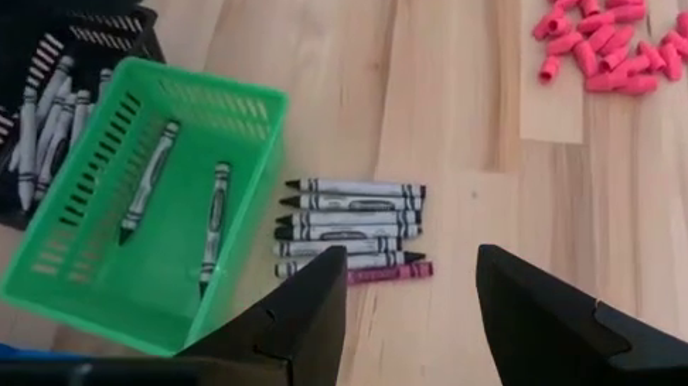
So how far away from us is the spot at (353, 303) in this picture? It's 0.277 metres away.
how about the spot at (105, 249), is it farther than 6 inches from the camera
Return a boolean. true
